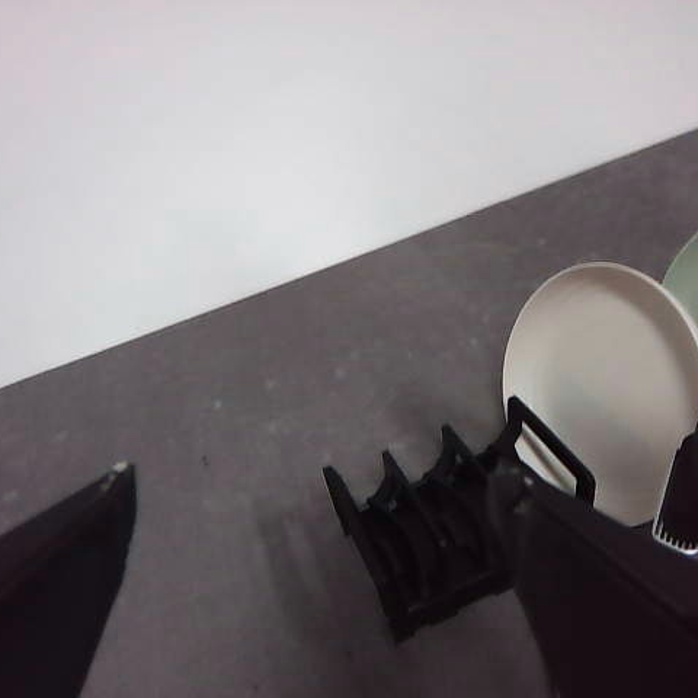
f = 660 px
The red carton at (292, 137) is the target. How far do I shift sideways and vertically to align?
There isn't a red carton in this view.
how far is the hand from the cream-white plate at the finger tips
Around 442 millimeters to the cream-white plate.
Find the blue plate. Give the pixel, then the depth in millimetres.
I don't see a blue plate.
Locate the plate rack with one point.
(428, 531)
